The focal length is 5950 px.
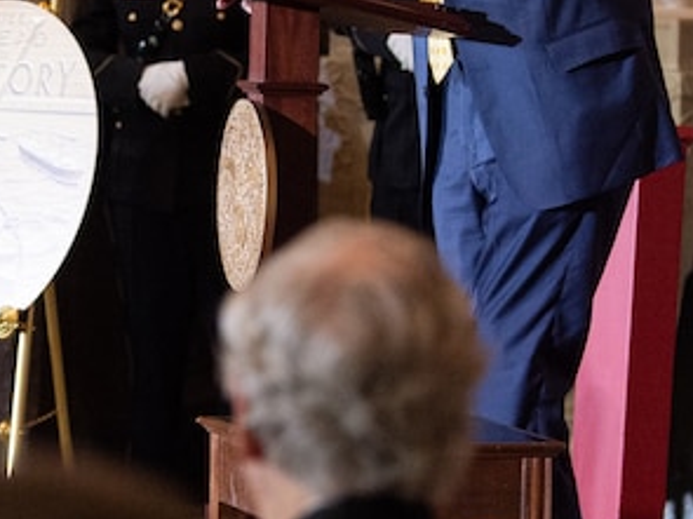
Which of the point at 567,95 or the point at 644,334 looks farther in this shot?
the point at 644,334

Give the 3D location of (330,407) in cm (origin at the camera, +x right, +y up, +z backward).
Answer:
(-1, -9, -379)

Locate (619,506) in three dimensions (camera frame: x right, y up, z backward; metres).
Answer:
(0.51, -0.46, -11.10)

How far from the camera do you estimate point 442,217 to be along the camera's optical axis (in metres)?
8.33

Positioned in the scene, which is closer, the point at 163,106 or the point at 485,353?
the point at 485,353

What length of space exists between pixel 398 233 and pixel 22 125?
6.69 m

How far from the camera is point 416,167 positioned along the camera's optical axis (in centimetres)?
1297

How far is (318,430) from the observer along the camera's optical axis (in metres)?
3.79

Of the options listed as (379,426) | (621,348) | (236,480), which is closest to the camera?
(379,426)

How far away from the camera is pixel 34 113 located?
417 inches

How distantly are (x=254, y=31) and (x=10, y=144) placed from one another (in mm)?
2969

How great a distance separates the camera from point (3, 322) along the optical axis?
10404 millimetres

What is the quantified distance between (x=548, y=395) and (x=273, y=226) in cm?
51

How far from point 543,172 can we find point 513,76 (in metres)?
0.14

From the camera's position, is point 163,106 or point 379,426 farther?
point 163,106

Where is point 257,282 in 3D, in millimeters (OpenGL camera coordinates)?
(-58, -15, -3848)

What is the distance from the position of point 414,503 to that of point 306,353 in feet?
0.39

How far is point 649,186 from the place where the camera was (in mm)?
11347

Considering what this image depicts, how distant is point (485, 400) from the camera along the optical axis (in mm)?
8146

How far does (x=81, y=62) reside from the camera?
10.5 metres

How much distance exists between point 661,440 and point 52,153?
144 cm

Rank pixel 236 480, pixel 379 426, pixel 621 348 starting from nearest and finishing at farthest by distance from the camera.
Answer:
1. pixel 379 426
2. pixel 236 480
3. pixel 621 348

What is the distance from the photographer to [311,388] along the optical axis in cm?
379
